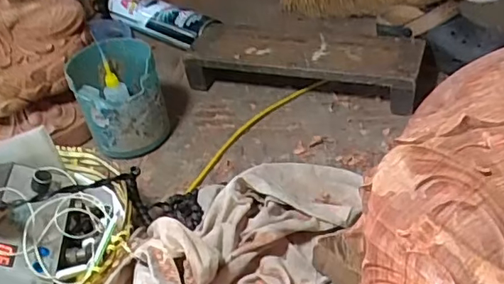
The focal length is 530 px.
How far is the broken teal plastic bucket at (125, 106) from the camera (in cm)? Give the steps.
Edges: (102, 39), (141, 156)
Actual size ~ 16.3 cm
Size in the image = sqrt((141 - 102)**2 + (156 - 39)**2) = 123 px
Depth = focal length * actual size / size in the image = 530 * 16.3 / 123 = 70.2 cm
